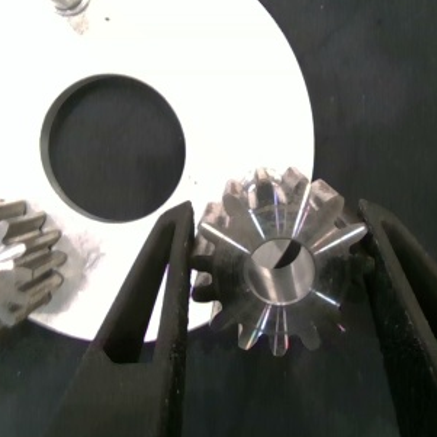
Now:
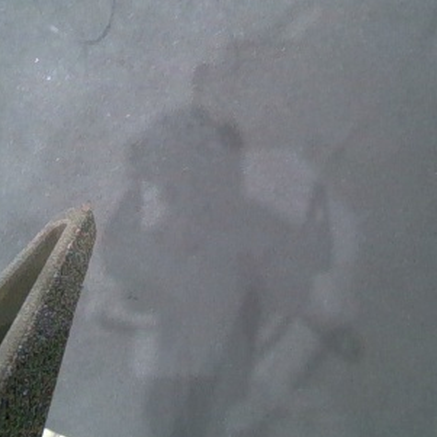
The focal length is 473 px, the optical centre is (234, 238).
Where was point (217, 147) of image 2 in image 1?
out of view
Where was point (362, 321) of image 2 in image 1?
out of view
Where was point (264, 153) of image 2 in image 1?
out of view
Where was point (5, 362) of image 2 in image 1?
on the gripper
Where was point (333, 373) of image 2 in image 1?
out of view
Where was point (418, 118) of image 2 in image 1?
out of view
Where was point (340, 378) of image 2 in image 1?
out of view
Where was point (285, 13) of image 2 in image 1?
out of view
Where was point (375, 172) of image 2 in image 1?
out of view
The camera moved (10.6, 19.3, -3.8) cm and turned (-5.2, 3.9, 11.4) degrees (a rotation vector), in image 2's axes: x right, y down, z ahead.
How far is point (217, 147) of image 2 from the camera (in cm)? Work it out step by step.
In image 1: out of view, so can't triangulate
Depth ~ 25.7 cm
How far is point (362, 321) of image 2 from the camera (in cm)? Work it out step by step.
In image 1: out of view, so can't triangulate
Depth ~ 28.9 cm
